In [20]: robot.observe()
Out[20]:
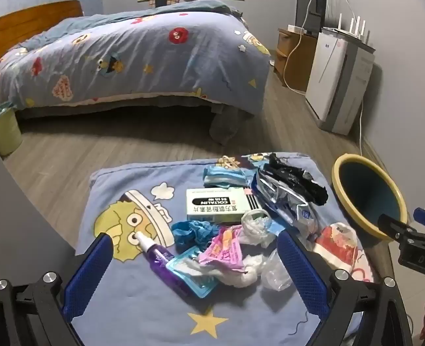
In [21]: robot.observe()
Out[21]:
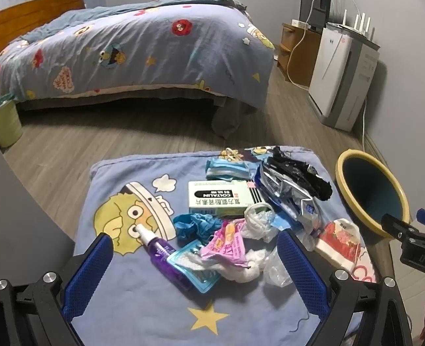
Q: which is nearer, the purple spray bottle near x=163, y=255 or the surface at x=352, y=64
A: the purple spray bottle near x=163, y=255
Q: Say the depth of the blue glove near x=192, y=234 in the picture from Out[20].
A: about 11.5 inches
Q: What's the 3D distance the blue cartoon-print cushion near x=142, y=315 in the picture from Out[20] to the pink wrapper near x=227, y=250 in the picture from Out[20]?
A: about 6.0 inches
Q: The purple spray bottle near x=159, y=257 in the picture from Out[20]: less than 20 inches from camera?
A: yes
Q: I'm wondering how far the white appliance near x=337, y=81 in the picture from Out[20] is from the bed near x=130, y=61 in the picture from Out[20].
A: about 40.9 inches
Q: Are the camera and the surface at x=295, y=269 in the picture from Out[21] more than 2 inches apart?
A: yes
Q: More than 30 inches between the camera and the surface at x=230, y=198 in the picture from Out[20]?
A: no
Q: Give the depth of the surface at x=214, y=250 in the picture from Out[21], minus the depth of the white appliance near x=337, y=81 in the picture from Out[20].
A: -24.8 inches
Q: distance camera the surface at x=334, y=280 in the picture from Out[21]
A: about 2.5 inches
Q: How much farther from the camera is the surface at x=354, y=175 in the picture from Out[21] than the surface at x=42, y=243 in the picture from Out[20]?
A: 9.3 inches
